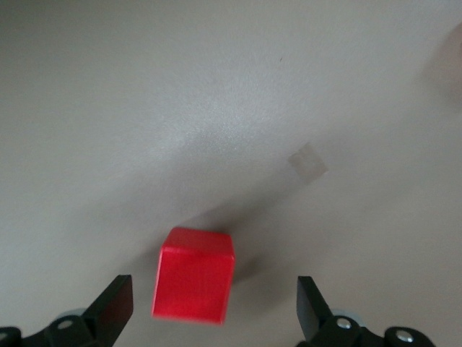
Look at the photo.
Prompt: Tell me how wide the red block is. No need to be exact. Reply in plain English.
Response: Maybe 49 millimeters.

